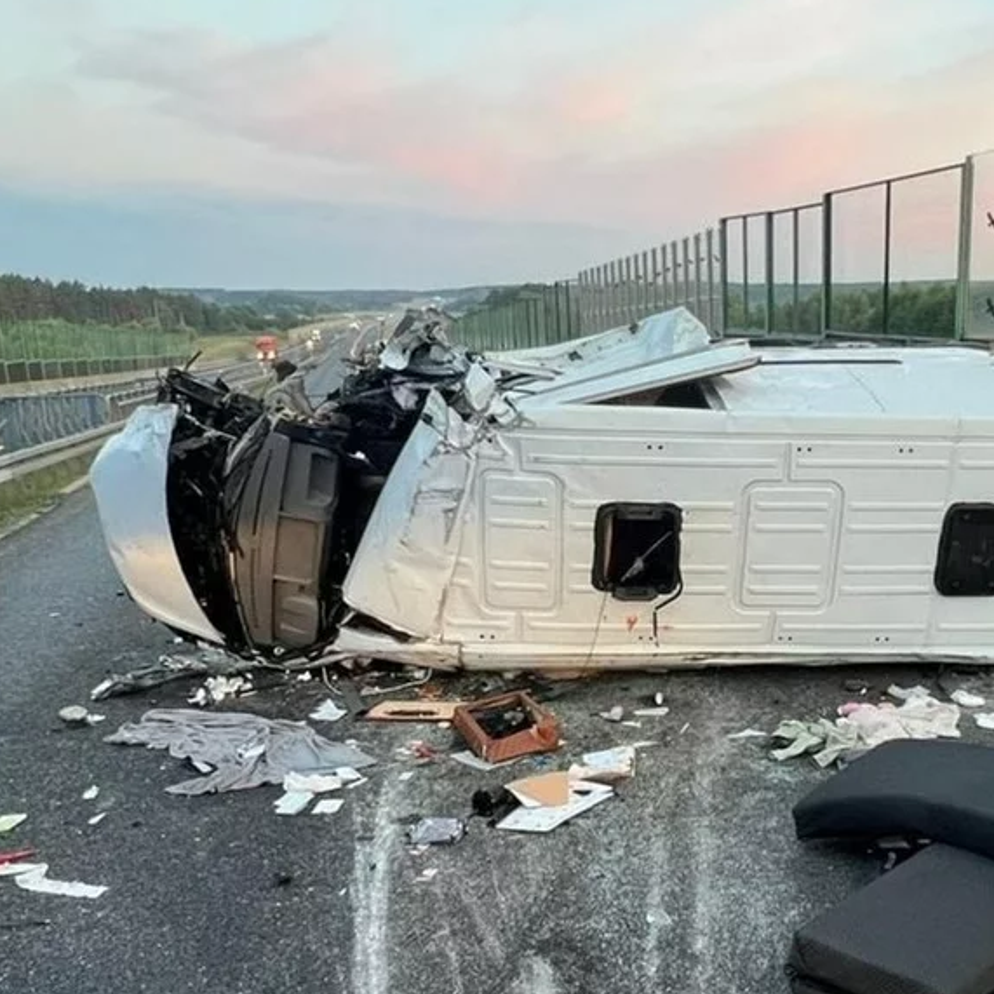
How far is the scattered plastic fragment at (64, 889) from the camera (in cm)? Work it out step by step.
Opposite edges: (11, 866), (105, 894)
Actual size ~ 31.2 cm
Apparent size = sqrt((105 - 11)**2 + (894 - 866)**2) = 98 px
Focal length ~ 930 px
Distance from the camera = focal length * actual size / apparent size = 930 * 31.2 / 98 = 296.1 cm
